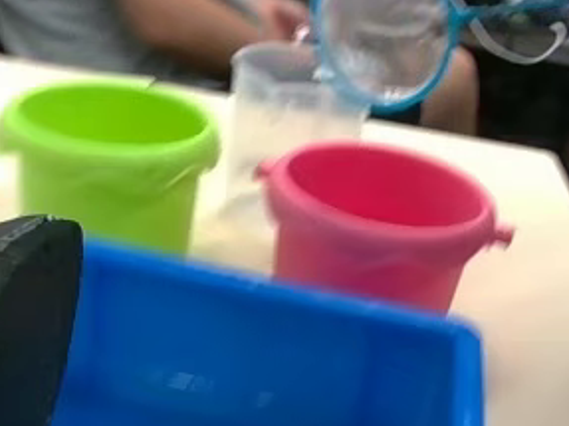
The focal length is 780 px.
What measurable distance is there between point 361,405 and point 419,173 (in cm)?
15.5

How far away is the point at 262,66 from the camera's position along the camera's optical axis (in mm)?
498

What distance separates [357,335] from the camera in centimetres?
30.7

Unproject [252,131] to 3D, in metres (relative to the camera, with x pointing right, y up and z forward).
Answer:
(-0.021, 0.050, 0.478)

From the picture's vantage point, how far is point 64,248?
0.085 metres

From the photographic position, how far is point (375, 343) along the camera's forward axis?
0.307 metres

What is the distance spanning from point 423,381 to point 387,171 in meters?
0.150

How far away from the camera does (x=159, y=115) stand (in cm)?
46.8

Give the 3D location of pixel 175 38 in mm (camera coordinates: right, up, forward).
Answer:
(-136, 213, 947)

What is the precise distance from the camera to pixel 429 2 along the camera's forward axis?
1.367 feet

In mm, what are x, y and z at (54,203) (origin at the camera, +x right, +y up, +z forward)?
(-120, 5, 406)

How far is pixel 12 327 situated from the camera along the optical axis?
7.1cm

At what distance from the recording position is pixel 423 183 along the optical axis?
429 mm

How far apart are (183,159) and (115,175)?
0.034 m

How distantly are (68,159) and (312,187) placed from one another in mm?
128

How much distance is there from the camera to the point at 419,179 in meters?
0.428

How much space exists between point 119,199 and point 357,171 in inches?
5.03
